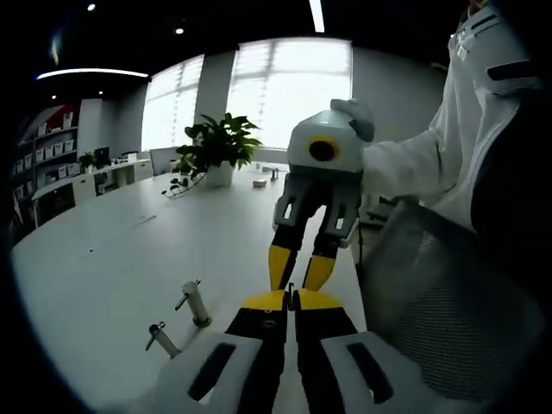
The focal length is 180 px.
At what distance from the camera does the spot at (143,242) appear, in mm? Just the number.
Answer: 327
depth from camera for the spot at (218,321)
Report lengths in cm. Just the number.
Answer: 19.7
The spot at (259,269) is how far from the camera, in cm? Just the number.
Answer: 31.5
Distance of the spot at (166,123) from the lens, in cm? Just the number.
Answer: 263.9
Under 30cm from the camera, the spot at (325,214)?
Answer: Yes
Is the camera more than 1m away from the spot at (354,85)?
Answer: Yes
